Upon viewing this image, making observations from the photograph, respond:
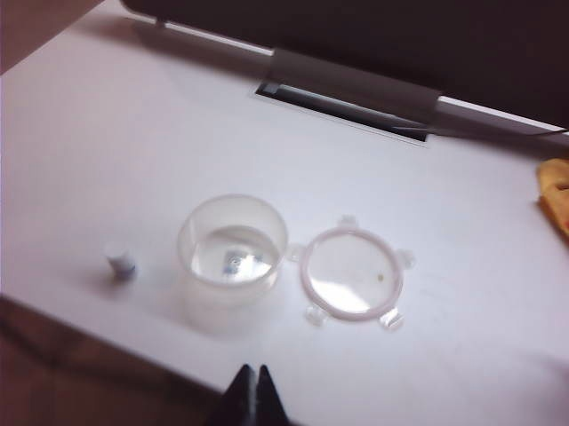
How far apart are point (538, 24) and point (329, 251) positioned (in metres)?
0.490

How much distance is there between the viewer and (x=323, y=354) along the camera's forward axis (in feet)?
1.764

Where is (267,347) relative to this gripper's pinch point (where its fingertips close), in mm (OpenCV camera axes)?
(-21, 144, 445)

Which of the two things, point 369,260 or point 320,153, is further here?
point 320,153

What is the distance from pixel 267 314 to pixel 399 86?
51.9 centimetres

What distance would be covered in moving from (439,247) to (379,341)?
191mm

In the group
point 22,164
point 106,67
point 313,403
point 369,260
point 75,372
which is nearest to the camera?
point 313,403

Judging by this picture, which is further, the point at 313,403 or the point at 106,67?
the point at 106,67

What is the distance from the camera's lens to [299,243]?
637 millimetres

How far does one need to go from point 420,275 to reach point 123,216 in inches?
18.73

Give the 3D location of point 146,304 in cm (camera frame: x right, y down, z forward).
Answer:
(-20.1, 13.1, 56.9)

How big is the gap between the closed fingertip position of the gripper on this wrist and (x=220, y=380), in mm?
461

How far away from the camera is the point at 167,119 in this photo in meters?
0.790

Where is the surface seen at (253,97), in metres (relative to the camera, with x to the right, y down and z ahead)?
(-0.074, -0.238, 0.838)

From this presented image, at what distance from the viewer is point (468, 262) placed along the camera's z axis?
62.9cm

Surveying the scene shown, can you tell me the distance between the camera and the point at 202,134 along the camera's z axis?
0.771 metres

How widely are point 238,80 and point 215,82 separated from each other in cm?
4.9

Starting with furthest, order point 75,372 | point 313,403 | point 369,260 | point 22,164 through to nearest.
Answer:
point 75,372, point 22,164, point 369,260, point 313,403

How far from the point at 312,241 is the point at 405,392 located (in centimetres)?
24.5

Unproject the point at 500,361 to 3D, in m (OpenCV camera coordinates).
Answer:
(0.280, 0.200, 0.540)

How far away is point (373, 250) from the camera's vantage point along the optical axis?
63.2 cm

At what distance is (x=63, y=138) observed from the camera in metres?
0.752

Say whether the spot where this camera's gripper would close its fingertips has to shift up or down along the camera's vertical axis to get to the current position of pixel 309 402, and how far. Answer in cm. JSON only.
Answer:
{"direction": "down", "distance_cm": 19.9}

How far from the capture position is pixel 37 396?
112.4cm

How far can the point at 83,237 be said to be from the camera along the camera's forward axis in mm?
631

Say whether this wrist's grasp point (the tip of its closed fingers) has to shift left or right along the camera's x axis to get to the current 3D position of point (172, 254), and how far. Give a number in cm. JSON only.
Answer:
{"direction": "left", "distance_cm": 17.1}

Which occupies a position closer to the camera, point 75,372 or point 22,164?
point 22,164
